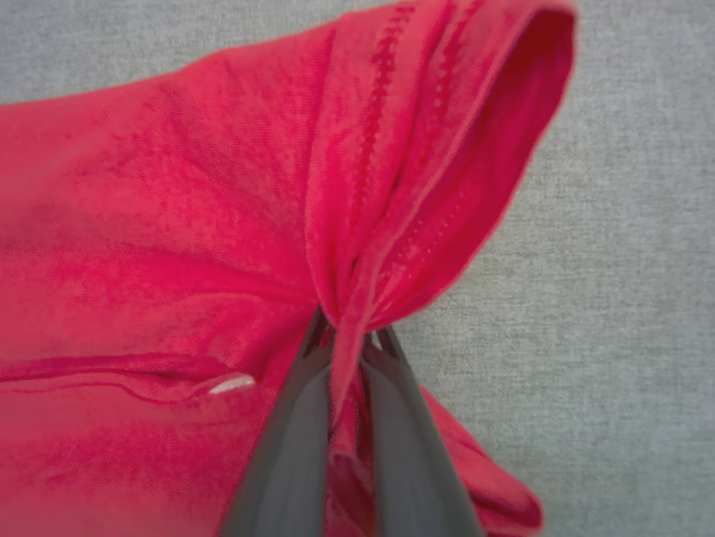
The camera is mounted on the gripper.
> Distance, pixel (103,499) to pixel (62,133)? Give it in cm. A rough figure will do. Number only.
12
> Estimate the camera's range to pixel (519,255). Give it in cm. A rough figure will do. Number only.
11
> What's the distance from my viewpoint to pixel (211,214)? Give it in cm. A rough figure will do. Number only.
11
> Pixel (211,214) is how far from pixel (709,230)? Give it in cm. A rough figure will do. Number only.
15
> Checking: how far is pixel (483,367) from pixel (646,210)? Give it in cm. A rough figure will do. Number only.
7
